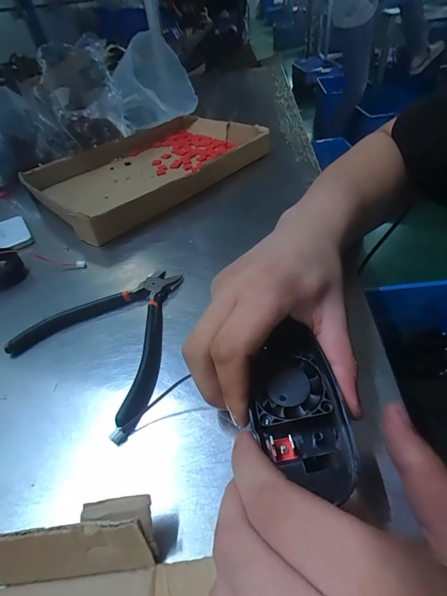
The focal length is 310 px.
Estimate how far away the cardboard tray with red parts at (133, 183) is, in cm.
46.8
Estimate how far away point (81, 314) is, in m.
0.256
